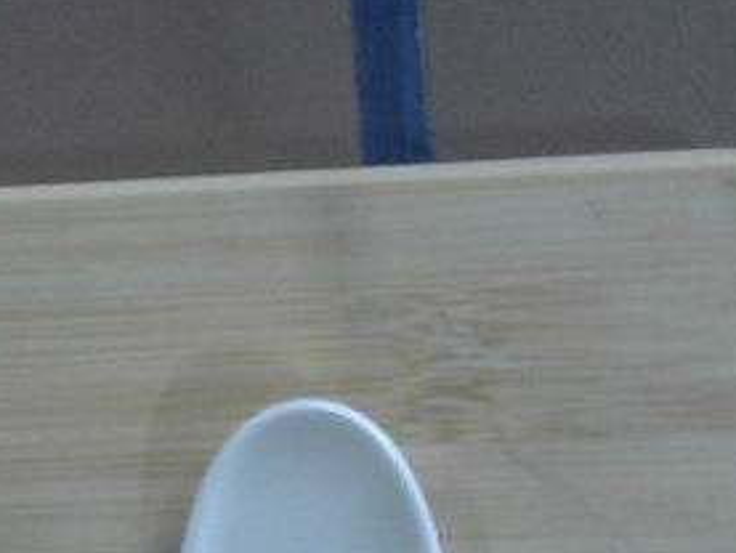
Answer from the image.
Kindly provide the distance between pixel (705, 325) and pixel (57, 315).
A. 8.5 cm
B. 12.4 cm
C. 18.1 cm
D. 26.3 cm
A
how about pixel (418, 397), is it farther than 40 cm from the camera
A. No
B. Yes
A
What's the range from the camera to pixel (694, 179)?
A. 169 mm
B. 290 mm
A
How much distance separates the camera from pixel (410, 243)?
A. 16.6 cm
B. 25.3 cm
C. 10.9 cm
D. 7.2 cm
A
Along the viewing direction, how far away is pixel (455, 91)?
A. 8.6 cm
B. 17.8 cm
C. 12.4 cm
B
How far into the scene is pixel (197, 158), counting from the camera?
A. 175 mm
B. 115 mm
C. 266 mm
A
